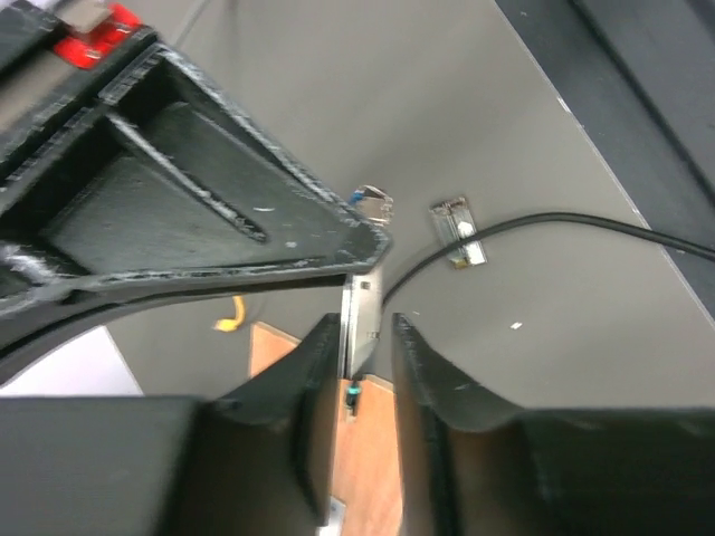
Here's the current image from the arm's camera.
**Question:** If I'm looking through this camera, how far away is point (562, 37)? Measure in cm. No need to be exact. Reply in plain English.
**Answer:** Looks like 30 centimeters.

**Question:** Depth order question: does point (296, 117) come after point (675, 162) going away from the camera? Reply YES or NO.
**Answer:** YES

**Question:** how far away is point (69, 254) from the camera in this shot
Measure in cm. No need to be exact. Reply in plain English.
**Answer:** Its depth is about 10 centimeters.

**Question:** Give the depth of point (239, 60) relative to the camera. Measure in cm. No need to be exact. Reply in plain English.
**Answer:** Maybe 43 centimeters.

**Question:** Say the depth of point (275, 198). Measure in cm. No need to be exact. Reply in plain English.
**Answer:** I'd say 12 centimeters.

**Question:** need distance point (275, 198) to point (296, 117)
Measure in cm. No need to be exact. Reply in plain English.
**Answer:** Roughly 32 centimeters.

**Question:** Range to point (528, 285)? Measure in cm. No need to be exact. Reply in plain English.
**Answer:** Roughly 35 centimeters.

